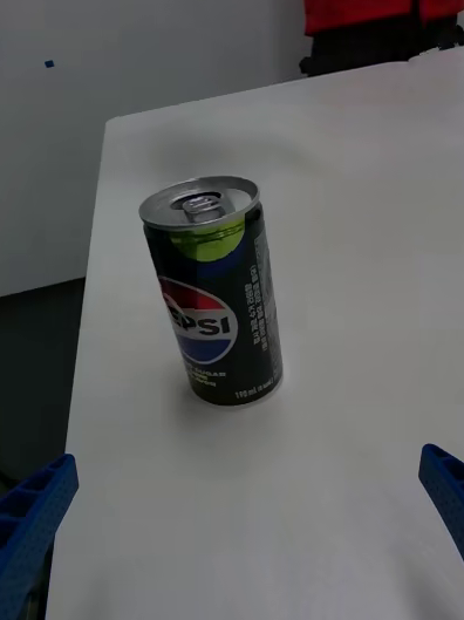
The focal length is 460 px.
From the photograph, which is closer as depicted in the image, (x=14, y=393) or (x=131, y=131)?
(x=131, y=131)

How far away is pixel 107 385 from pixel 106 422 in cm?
2.9

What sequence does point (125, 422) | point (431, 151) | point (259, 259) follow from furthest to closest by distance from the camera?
point (431, 151) → point (125, 422) → point (259, 259)

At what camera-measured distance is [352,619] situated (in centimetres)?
14.4

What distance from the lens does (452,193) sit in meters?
0.41

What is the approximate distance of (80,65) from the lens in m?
1.52

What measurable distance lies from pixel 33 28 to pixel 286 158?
133.4 cm

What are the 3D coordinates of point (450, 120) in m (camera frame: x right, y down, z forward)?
(0.275, -0.239, 0.579)

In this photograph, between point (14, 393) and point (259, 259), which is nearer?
point (259, 259)

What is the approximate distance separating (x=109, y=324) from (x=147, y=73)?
1.48m

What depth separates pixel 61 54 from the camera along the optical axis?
150.1 centimetres

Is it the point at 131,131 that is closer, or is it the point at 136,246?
the point at 136,246

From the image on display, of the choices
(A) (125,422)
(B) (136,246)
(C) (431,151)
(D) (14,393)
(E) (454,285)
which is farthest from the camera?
(D) (14,393)

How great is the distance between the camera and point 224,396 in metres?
0.23

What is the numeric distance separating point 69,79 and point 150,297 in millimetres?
1496

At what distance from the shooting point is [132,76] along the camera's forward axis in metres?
1.55

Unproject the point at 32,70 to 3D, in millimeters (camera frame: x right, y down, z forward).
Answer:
(-641, -767, 1523)

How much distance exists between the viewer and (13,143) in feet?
5.39

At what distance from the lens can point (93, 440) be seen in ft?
0.75

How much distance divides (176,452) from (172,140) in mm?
544

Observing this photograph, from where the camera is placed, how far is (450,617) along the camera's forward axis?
0.460 ft

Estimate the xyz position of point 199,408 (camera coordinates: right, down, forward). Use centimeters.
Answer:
(-1.6, 5.0, 23.4)

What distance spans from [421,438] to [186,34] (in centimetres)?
160.6
